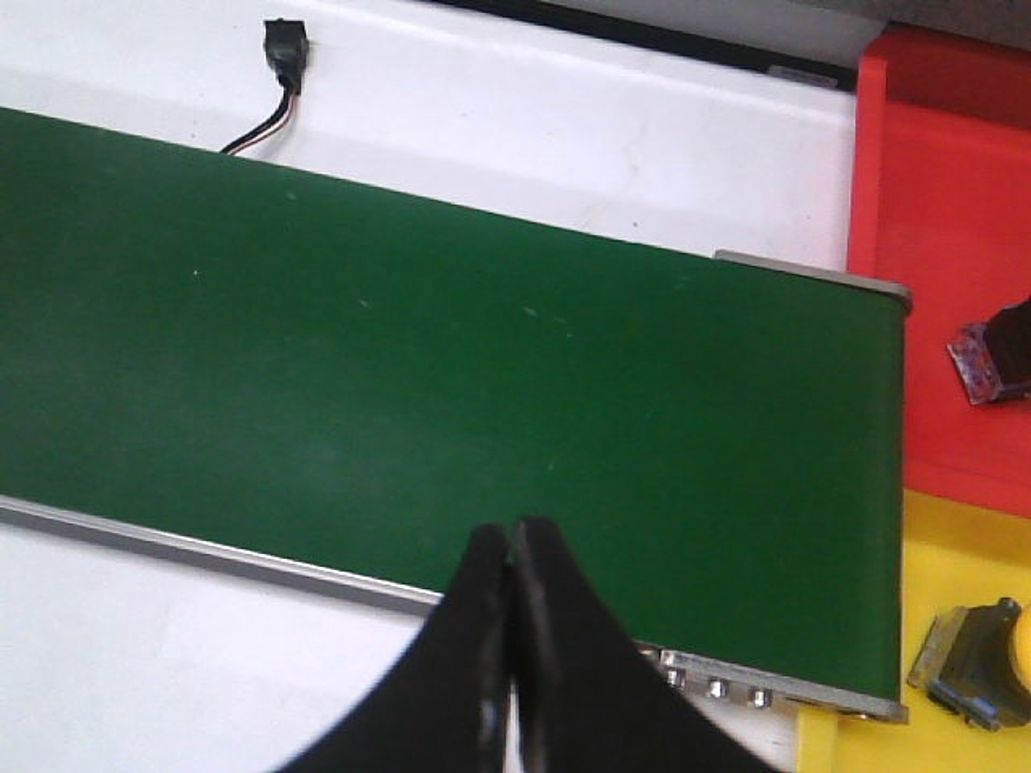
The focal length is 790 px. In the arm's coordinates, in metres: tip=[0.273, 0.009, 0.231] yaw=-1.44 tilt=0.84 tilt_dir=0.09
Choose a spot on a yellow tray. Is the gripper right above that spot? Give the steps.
Yellow tray: pixel (968, 554)
Where the gripper would land: (510, 693)
Offset right in the picture ≈ 0.194 m
Offset up in the picture ≈ 0.059 m
Picture right, in the arm's axes = (cos(yaw), sin(yaw)) = (cos(-1.44), sin(-1.44)) = (0.130, -0.991)
Picture up, in the arm's axes = (-sin(yaw), cos(yaw)) = (0.991, 0.130)
Move = offset right · picture right + offset up · picture up = 0.194 · (0.130, -0.991) + 0.059 · (0.991, 0.130) = (0.084, -0.185) m
New position = tip + move = (0.273, 0.009) + (0.084, -0.185) = (0.357, -0.176) m
Length of the move = √(0.084² + (-0.185)²) = 0.203 m
Lined up (within 0.02 m)? 0.203 ≥ 0.02, so no
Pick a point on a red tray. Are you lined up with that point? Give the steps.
Red tray: pixel (943, 121)
Where the gripper would land: (510, 693)
Offset right in the picture ≈ 0.239 m
Offset up in the picture ≈ 0.291 m
Picture right, in the arm's axes = (cos(yaw), sin(yaw)) = (cos(-1.44), sin(-1.44)) = (0.130, -0.991)
Picture up, in the arm's axes = (-sin(yaw), cos(yaw)) = (0.991, 0.130)
Move = offset right · picture right + offset up · picture up = 0.239 · (0.130, -0.991) + 0.291 · (0.991, 0.130) = (0.319, -0.199) m
New position = tip + move = (0.273, 0.009) + (0.319, -0.199) = (0.592, -0.190) m
Length of the move = √(0.319² + (-0.199)²) = 0.376 m
Lined up (within 0.02 m)? 0.376 ≥ 0.02, so no
